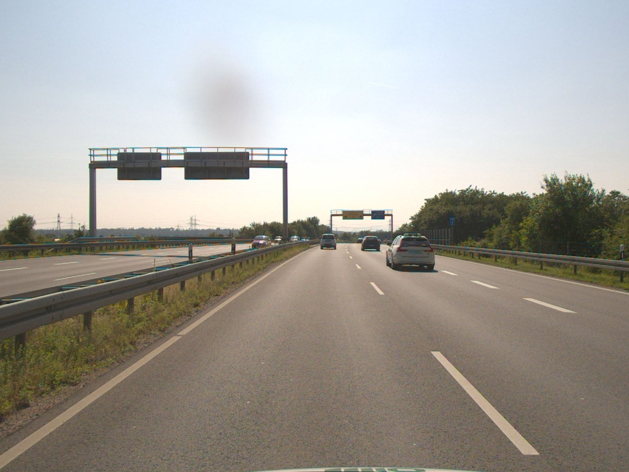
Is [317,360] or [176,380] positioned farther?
[317,360]

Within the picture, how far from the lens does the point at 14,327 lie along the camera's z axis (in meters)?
6.08

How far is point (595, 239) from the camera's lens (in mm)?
30616

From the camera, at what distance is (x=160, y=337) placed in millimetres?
9527

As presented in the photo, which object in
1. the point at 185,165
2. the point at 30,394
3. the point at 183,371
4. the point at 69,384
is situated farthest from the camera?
the point at 185,165

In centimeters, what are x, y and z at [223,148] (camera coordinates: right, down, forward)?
(-723, -665, 5108)

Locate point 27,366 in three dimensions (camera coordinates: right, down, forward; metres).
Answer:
(-2.86, 1.24, 6.47)

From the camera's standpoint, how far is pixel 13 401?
5.63 metres

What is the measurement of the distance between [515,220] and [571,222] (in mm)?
10687

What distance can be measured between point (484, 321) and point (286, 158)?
40662 millimetres

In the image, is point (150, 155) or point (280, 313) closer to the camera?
point (280, 313)

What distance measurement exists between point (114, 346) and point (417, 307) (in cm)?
702

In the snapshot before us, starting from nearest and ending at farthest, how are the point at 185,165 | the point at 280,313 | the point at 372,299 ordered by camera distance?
the point at 280,313 → the point at 372,299 → the point at 185,165

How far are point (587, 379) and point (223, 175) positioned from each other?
4669 centimetres

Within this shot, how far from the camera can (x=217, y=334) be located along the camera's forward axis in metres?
9.68

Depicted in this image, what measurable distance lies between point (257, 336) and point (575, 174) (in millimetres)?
27128

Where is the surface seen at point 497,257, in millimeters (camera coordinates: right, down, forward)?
(12270, 1376, 41971)

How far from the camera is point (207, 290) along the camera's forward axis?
1570 centimetres

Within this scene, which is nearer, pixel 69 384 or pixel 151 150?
pixel 69 384

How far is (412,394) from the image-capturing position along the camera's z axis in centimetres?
617

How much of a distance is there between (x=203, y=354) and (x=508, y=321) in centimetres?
600

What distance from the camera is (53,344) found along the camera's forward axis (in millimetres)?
7601

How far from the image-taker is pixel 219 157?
170 ft
